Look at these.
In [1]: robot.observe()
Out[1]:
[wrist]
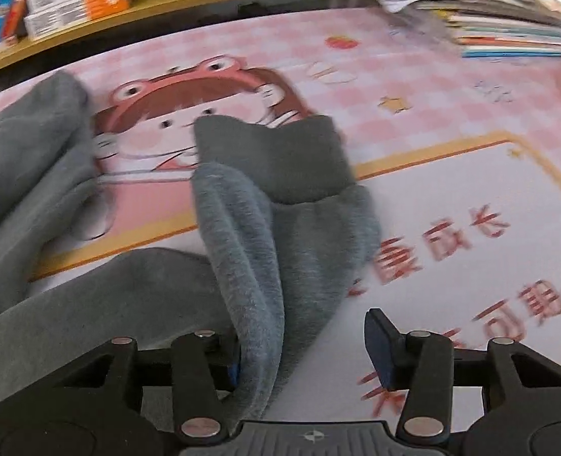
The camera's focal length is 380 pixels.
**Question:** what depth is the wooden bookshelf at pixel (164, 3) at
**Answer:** 41.7 cm

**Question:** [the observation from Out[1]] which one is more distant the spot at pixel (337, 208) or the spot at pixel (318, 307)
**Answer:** the spot at pixel (337, 208)

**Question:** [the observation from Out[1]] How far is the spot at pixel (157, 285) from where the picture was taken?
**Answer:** 16.5 cm

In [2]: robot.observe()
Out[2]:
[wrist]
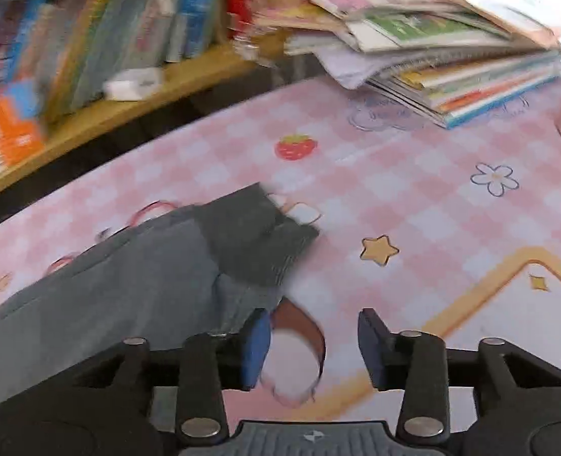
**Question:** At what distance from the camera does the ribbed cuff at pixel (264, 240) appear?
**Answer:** 25.7 cm

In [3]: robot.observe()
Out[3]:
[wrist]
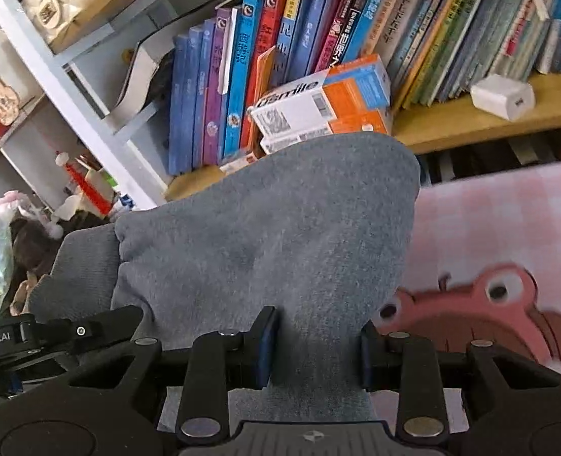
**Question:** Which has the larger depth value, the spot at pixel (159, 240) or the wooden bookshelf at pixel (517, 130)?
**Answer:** the wooden bookshelf at pixel (517, 130)

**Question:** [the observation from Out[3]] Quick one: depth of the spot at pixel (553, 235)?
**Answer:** 23.6 cm

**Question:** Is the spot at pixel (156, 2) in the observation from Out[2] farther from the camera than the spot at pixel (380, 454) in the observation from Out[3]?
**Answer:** yep

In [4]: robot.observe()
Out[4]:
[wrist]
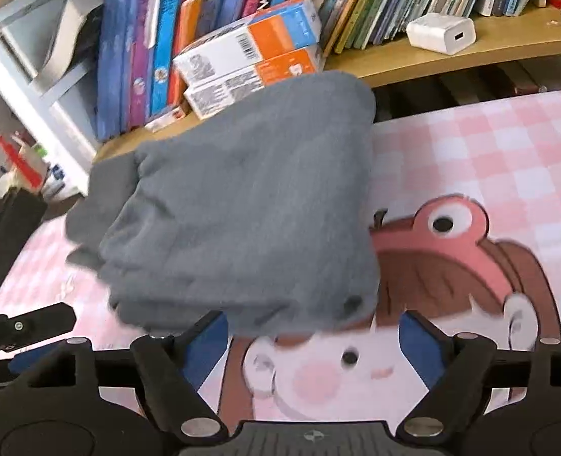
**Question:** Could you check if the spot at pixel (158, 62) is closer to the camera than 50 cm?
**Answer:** yep

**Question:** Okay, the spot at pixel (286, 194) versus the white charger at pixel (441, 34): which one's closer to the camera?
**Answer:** the spot at pixel (286, 194)

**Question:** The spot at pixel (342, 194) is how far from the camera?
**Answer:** 18.4 cm

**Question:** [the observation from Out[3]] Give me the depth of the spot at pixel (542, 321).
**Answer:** 19.9 cm

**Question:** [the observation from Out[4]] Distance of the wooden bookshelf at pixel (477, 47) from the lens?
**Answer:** 27.8 cm

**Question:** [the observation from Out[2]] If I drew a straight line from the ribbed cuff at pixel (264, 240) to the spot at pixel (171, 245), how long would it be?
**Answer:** 6.6 cm

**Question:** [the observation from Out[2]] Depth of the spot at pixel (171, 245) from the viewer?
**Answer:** 26.1 cm

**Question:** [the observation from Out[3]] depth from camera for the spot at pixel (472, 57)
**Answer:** 32.0 cm

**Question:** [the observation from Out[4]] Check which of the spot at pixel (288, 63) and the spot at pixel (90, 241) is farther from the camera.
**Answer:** the spot at pixel (288, 63)

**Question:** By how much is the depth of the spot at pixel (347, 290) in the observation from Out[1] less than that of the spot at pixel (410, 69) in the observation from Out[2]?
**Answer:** 13.5 cm

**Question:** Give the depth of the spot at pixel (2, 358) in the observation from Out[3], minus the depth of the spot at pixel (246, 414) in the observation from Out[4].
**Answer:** -4.9 cm

